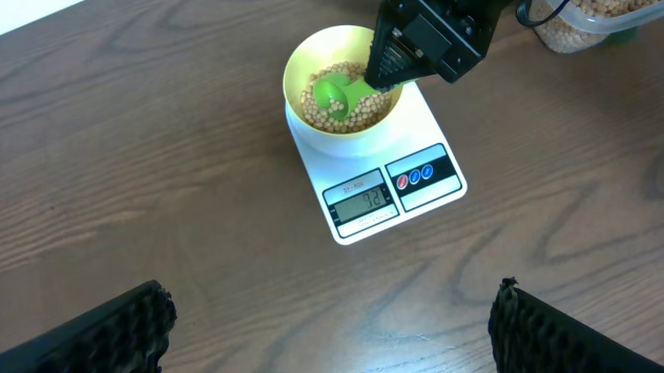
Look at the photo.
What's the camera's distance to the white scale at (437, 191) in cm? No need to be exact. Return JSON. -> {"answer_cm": 36}
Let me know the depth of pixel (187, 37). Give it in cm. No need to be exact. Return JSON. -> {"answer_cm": 46}
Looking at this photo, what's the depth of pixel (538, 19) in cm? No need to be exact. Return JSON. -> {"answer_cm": 40}
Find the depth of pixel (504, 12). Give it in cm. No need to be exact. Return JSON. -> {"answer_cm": 43}
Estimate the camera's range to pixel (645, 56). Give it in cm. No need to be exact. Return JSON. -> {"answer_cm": 39}
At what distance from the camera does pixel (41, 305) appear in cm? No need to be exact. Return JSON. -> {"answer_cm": 38}
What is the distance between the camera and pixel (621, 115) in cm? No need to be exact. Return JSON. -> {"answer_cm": 38}
